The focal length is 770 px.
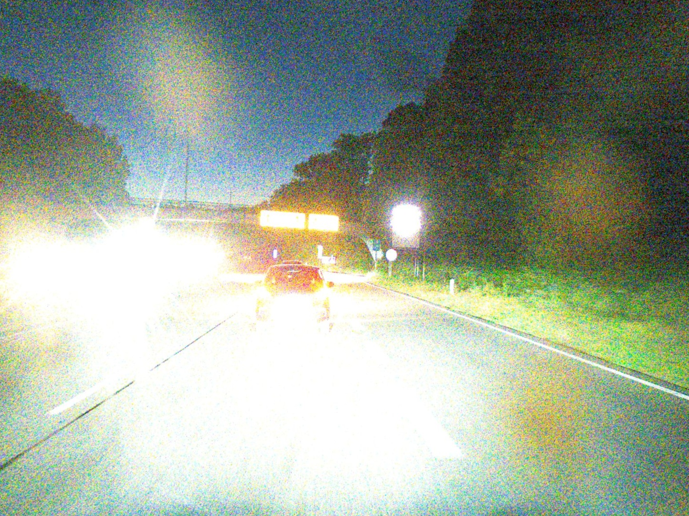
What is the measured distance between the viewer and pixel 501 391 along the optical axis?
31.7 ft

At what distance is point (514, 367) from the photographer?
39.6 ft

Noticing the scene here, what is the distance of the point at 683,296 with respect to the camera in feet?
56.1

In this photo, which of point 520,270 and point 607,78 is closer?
point 607,78

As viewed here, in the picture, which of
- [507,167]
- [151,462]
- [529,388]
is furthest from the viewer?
[507,167]

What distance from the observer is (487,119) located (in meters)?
33.3

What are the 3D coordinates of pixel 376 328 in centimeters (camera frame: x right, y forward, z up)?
(80, 1911, -168)

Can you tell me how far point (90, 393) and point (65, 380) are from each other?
3.70 feet

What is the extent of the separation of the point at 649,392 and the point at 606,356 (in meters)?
4.01

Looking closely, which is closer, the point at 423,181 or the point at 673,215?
the point at 673,215

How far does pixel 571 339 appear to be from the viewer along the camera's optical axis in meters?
16.3

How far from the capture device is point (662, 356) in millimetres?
11902

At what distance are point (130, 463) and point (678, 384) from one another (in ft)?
24.9

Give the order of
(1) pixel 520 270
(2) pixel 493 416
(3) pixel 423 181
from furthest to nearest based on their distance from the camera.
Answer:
(3) pixel 423 181
(1) pixel 520 270
(2) pixel 493 416

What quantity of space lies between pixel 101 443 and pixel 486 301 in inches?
743

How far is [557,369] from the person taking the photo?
1172cm

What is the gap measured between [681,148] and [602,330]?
3760 mm

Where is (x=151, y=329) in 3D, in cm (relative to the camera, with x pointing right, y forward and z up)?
(-458, 1830, -162)

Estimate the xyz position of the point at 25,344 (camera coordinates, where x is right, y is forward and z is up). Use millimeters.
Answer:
(-6085, 14672, -1567)

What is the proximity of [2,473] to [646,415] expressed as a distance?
6.32m

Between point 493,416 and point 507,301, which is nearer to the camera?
point 493,416

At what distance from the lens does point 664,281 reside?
685 inches

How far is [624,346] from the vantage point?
1314cm
